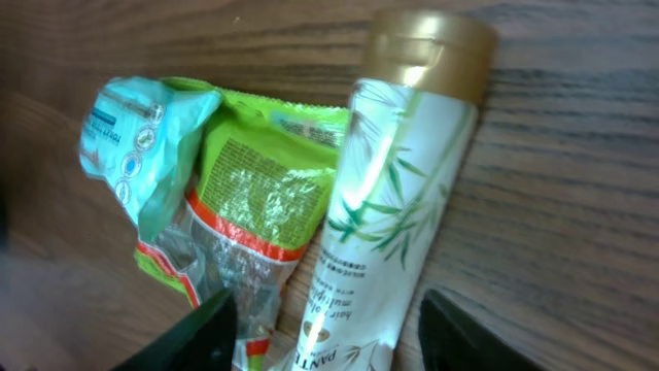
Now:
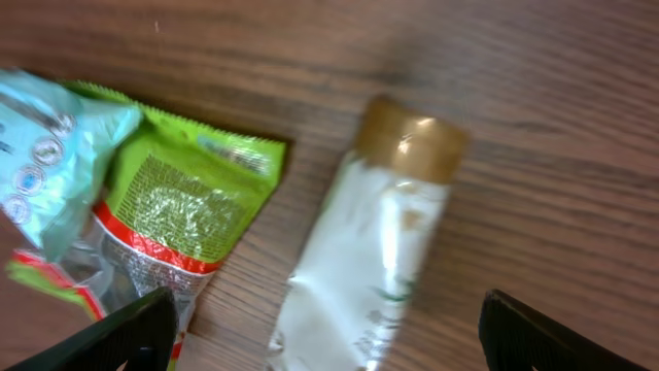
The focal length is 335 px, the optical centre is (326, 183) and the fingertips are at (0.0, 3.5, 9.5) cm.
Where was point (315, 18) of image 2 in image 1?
out of view
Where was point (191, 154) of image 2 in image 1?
[267, 134]
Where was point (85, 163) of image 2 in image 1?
[172, 147]
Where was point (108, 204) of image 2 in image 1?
[197, 190]
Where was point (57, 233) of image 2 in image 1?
[151, 213]
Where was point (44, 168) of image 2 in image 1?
[143, 153]
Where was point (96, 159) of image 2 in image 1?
[181, 142]
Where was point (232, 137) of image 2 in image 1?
[301, 107]
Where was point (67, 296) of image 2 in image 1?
[174, 284]
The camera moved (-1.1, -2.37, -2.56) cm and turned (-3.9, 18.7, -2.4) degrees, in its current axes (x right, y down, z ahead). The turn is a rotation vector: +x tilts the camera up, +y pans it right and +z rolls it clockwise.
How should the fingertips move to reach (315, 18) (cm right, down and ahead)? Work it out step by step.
Same point in image 1: out of view, so can't triangulate
Estimated depth: about 17.5 cm
Right of the camera = (x - centre x) * depth / focal length = (315 - 326) * 17.5 / 335 = -0.6 cm
Down from the camera = (y - centre y) * depth / focal length = (18 - 183) * 17.5 / 335 = -8.6 cm
Offset = (right, down, depth) - fingertips = (-0.6, -8.6, 17.5) - (0.0, 3.5, 9.5) = (-0.6, -12.1, 8.0) cm
If I closed now, would that point be between the fingertips? no
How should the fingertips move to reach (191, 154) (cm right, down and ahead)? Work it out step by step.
Same point in image 1: (267, 134)
Lens distortion: small
With the camera's turn undone = (267, 134) rotated by (3.9, -18.7, 2.4) degrees = (144, 97)
Parallax in y = 97 - 154 = -57 px
Pixels from centre = 97 - 183 = -86 px
Depth = (focal length * move down - pixels from centre * move ahead) / parallax = (335 * (-2.37) - (-86) * (-2.56)) / (-57) = (-793.95 - 220.16) / (-57) = -1014.11 / (-57) = 17.8 cm
Right of the camera = (x - centre x) * depth / focal length = (191 - 326) * 17.8 / 335 = -7.2 cm
Down from the camera = (y - centre y) * depth / focal length = (154 - 183) * 17.8 / 335 = -1.5 cm
Offset = (right, down, depth) - fingertips = (-7.2, -1.5, 17.8) - (0.0, 3.5, 9.5) = (-7.2, -5.0, 8.3) cm
If I closed now, would that point be between the fingertips? no
